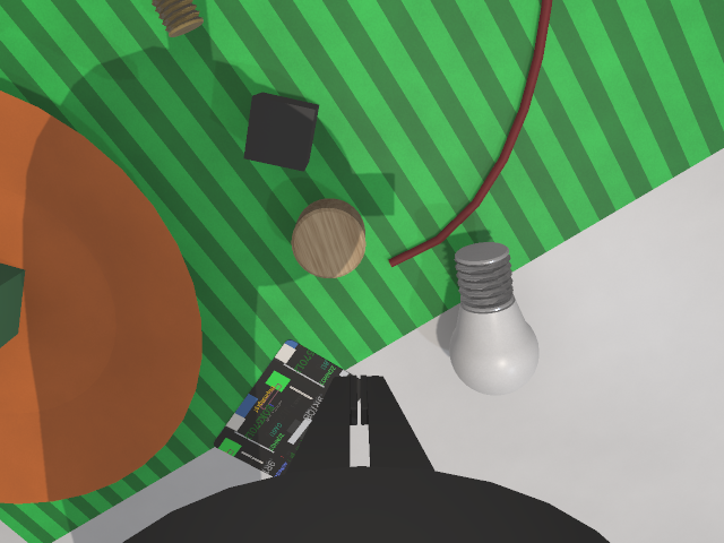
Measured from the camera, the bulb at (490,324) is 9.8 inches away.
Measured from the camera, the card at (279,410) is 12.1 inches away.
The z-distance from the camera to the block at (281,131) is 8.9 inches.
Looking through the camera, the cylinder at (329,239) is about 9.8 inches away.
